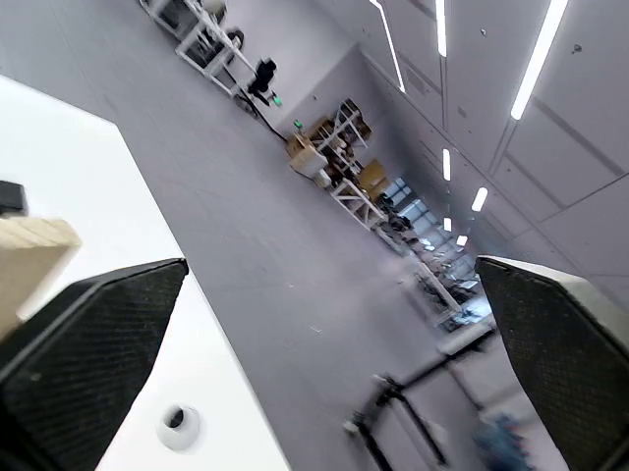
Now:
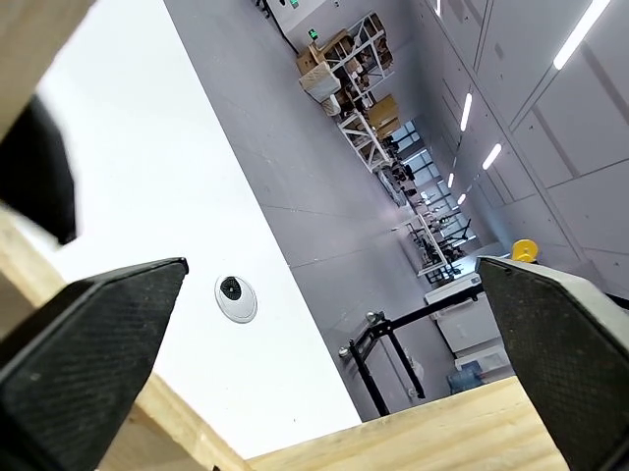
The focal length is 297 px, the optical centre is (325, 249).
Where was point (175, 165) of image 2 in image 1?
hidden
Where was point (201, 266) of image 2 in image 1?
[149, 406]
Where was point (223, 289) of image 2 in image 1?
[165, 421]
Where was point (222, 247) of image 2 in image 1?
[170, 383]
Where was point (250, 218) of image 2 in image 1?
[201, 345]
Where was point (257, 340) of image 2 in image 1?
[196, 463]
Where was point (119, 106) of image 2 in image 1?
hidden
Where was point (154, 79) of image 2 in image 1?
[123, 254]
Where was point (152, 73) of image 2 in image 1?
[122, 248]
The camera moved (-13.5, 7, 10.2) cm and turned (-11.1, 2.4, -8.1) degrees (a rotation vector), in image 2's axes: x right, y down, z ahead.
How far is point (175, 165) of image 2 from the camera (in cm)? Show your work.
Match in image 1: hidden, so can't triangulate
Depth by eye ≈ 31.6 cm
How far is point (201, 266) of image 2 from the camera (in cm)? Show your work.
Match in image 1: (149, 406)
Lens distortion: small
With the camera's turn undone = (149, 406) rotated by (11.1, -2.4, 8.1) degrees = (129, 317)
Parallax in x = 129 - 201 = -72 px
Pixels from centre = 129 - 325 = -196 px
Depth = (focal length × move right - pixels from centre × move ahead) / parallax = (297 × (-13.5) - (-196) × 10.2) / (-72) = (-4009.5 - (-1999.2)) / (-72) = -2010.3 / (-72) = 27.9 cm
